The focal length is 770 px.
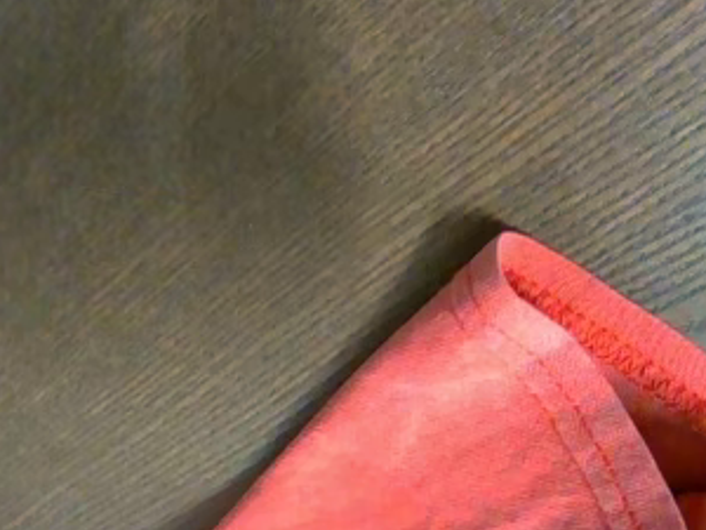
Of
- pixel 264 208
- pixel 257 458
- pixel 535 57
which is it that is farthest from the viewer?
pixel 257 458

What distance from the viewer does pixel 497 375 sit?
17.0 cm

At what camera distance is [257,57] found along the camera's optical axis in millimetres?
171

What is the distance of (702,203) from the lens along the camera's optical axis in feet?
0.516

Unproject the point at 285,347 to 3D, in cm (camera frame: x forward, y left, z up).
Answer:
(19.1, 1.7, -2.1)

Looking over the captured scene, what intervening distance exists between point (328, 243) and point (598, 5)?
0.076 meters

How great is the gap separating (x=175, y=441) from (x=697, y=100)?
153mm

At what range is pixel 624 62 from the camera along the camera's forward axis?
153 mm

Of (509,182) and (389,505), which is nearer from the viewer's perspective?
(509,182)

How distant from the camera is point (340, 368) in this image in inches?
7.43

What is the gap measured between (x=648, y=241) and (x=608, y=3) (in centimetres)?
4.9

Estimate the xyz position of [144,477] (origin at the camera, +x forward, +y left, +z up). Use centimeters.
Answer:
(21.4, 6.0, -6.1)

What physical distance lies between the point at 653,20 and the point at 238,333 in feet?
0.382

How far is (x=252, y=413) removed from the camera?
0.653ft

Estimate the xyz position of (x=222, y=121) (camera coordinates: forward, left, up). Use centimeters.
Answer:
(17.7, 3.0, 3.3)

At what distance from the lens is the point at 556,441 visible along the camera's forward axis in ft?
0.557

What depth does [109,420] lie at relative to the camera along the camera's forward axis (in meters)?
0.211

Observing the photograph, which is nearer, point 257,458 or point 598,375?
point 598,375

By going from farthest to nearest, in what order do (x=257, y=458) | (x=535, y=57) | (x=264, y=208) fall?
(x=257, y=458)
(x=264, y=208)
(x=535, y=57)

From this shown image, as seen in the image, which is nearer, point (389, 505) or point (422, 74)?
point (422, 74)

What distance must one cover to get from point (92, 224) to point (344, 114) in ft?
0.237

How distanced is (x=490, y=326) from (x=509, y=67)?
54 millimetres

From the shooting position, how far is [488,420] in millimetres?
175
